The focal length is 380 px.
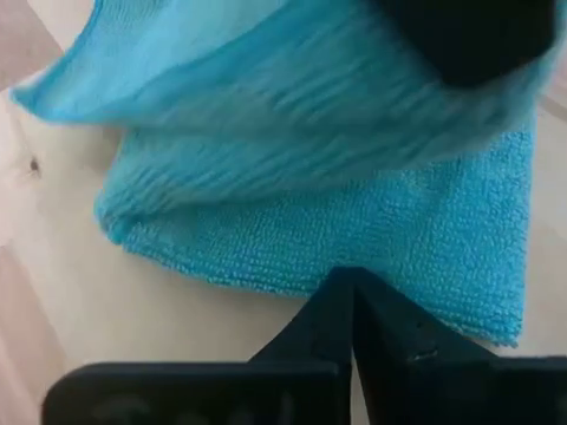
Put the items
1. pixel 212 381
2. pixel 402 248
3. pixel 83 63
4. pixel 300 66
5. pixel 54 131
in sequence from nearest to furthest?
pixel 212 381
pixel 300 66
pixel 402 248
pixel 83 63
pixel 54 131

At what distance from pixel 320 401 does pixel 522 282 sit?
94 millimetres

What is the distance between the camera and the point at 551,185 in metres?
0.118

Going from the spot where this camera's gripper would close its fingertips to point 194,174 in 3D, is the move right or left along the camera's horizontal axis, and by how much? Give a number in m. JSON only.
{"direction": "left", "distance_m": 0.043}

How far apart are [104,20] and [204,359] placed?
12.1cm

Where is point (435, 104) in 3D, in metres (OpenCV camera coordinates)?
(0.033, -0.024, 0.082)

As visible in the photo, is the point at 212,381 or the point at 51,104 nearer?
the point at 212,381

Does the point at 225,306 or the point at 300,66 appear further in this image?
the point at 225,306

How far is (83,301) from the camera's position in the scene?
125mm

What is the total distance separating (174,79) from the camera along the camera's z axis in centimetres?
9.9

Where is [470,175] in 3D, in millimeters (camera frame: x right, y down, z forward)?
(59, -12, 116)

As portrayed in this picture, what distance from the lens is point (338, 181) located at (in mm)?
101

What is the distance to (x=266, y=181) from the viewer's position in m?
0.102

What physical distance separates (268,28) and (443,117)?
44 mm

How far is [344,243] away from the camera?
113 mm

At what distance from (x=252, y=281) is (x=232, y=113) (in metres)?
0.048

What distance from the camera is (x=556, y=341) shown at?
98 mm

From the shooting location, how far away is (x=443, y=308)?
0.101 meters

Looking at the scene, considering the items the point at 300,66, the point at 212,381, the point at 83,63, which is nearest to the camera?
the point at 212,381

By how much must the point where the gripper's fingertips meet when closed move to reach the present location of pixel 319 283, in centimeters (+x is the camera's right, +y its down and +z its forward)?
(-0.8, 0.2, 0.2)

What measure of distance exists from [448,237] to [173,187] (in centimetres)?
8.1

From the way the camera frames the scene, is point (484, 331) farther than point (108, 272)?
No

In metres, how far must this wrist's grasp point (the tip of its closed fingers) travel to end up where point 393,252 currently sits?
0.016

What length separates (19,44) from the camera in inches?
7.36

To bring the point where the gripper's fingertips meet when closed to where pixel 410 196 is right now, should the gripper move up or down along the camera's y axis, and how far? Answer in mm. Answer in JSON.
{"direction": "up", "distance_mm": 24}

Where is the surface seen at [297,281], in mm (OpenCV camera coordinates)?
(4, 20, 111)
